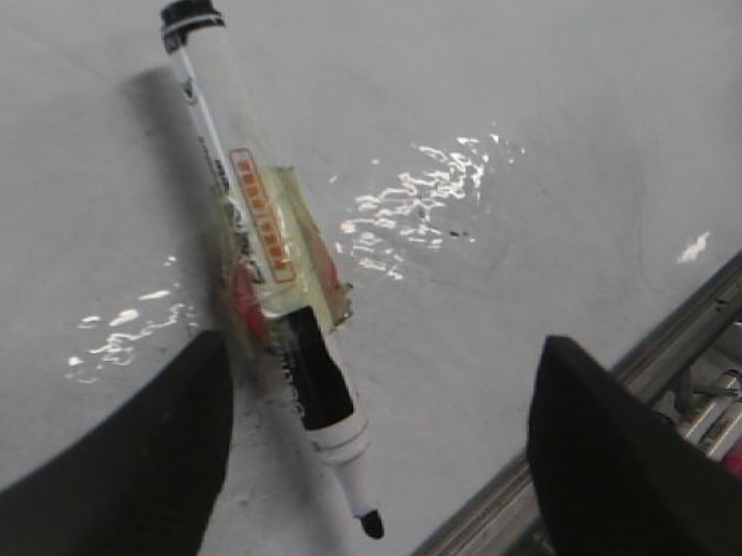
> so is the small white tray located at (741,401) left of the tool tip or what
no
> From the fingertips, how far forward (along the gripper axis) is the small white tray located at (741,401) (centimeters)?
30.0 cm or so.
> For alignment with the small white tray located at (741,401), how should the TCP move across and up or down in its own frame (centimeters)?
You'd move 23.7 cm right and 23.5 cm down.
